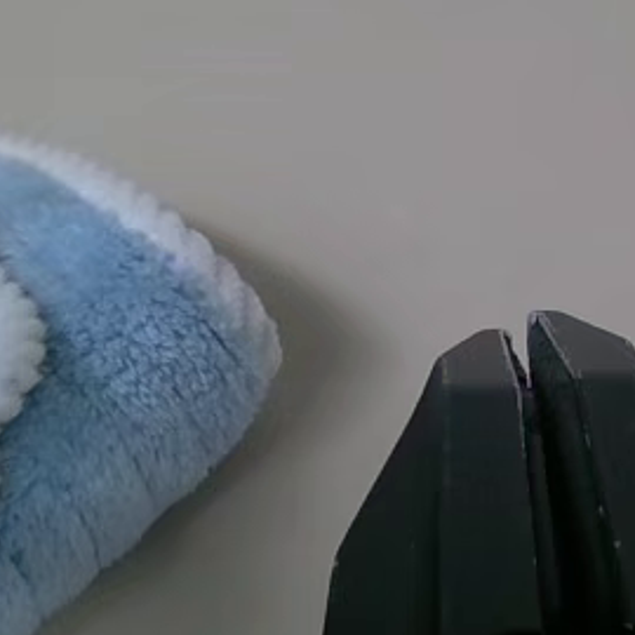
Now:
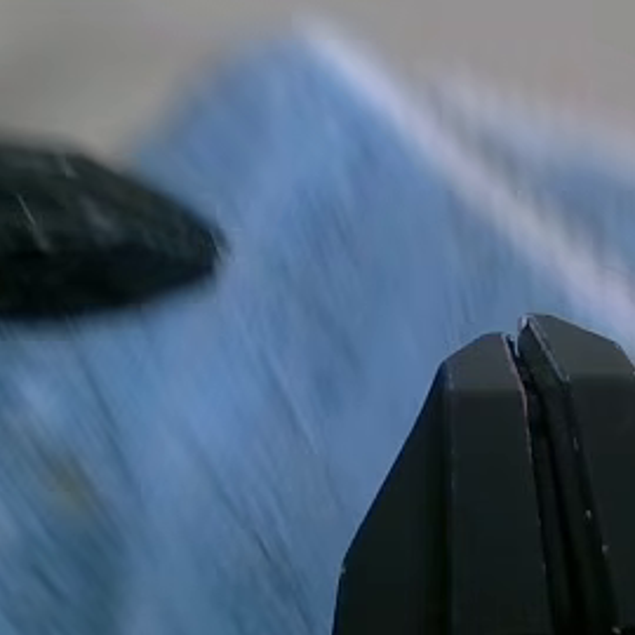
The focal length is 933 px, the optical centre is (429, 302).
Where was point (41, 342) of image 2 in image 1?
out of view
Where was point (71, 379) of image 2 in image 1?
out of view
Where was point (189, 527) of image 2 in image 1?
out of view
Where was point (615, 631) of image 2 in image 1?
on the gripper
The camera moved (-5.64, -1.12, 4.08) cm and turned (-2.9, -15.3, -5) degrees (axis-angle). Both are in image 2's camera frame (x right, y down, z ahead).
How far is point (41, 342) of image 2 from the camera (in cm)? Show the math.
Same point in image 1: out of view, so can't triangulate
Estimated depth ~ 16.0 cm
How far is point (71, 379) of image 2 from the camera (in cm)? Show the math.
Same point in image 1: out of view, so can't triangulate
Estimated depth ~ 15.3 cm
